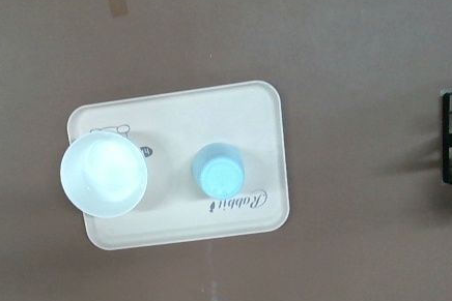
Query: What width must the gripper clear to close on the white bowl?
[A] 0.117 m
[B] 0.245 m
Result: A
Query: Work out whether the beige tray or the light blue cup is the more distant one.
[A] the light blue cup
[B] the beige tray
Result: B
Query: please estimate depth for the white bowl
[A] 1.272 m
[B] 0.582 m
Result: B
